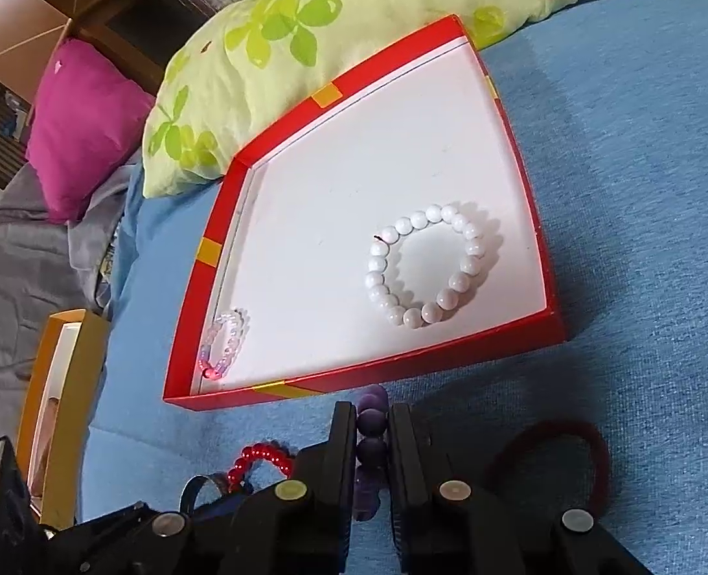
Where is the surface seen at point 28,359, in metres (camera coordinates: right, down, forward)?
(-0.657, 0.131, 0.592)

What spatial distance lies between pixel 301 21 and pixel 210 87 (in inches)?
5.33

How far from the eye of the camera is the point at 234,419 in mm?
248

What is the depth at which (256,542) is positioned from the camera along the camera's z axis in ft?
0.198

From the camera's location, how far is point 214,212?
14.23 inches

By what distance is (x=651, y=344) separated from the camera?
116 millimetres

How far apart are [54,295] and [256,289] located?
68.0 cm

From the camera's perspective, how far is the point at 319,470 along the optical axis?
3.53 inches

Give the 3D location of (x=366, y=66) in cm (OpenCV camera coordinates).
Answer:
(0.9, -19.3, 30.8)

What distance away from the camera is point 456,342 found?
0.141 metres

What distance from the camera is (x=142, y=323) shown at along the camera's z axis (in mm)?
452

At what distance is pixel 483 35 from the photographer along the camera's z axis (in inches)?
10.37

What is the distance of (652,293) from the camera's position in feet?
0.403

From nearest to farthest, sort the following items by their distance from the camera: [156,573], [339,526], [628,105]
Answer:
[156,573] < [339,526] < [628,105]

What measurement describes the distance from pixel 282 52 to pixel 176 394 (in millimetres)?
319

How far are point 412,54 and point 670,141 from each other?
0.221 meters

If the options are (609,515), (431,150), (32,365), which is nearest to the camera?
(609,515)

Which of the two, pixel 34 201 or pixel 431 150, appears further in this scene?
pixel 34 201

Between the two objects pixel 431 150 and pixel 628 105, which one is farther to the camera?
pixel 431 150

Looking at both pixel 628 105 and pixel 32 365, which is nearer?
pixel 628 105

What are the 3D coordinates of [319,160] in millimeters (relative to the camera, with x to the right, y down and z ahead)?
(-29, -106, 321)

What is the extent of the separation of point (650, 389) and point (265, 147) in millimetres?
386

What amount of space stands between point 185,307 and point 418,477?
0.906ft
